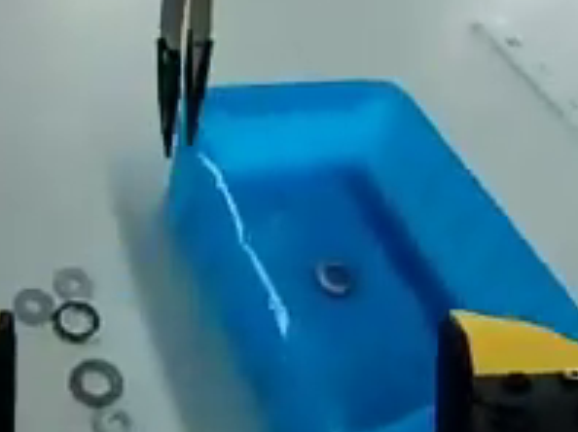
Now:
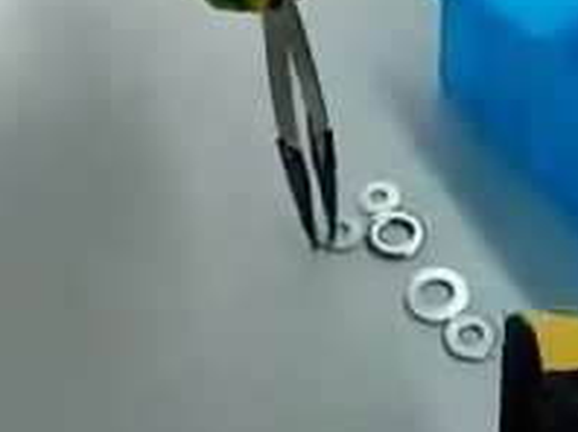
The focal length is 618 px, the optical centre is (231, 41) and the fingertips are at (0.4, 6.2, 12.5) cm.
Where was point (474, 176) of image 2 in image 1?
[163, 288]
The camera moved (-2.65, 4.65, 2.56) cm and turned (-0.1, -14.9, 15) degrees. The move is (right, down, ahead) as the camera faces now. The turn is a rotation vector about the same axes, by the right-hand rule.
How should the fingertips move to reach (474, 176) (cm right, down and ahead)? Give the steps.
Same point in image 1: (163, 288)
Lens distortion: too large to triangulate
Estimated depth ≈ 20.5 cm
Right of the camera ≈ 8.7 cm
Down from the camera ≈ 4.8 cm
From the fingertips = (right, down, depth) - fingertips = (8.7, 4.8, 20.5) - (0.4, 6.2, 12.5) = (8.3, -1.4, 8.0) cm
Would closing now pinch that exact spot? no
